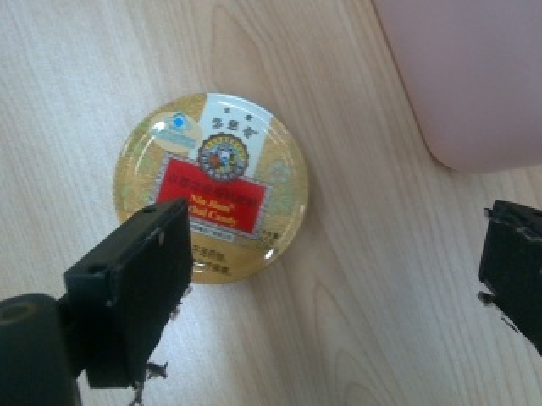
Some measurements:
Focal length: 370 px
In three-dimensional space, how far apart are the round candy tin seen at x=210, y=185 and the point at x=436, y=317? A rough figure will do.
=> 11 cm
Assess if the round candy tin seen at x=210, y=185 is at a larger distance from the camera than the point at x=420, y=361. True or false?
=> false
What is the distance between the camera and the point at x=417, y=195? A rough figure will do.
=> 16 cm
